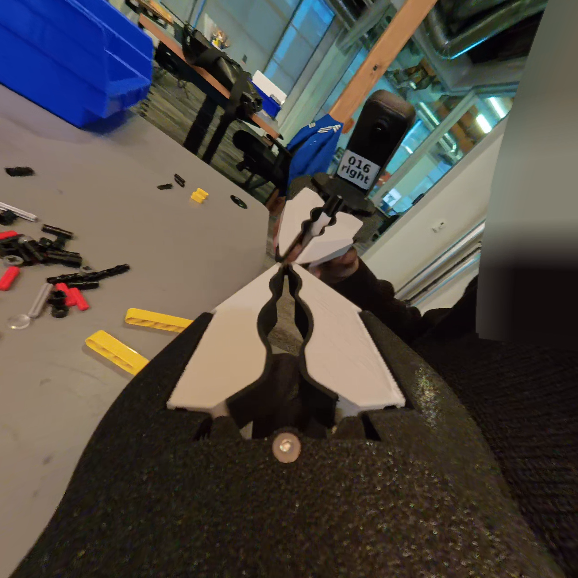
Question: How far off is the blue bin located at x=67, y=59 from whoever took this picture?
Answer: Roughly 23.6 cm from the viewpoint.

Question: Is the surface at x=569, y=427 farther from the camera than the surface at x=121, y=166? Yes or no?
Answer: No.

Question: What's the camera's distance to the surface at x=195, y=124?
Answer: 138.5 cm, roughly.

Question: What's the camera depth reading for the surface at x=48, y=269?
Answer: It's about 15.4 cm away.

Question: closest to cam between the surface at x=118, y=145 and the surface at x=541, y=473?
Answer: The surface at x=541, y=473 sits closer.

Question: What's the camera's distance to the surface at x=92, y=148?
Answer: I'd estimate 27.0 cm.

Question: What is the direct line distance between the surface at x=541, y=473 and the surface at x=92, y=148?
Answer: Just about 46.3 cm.

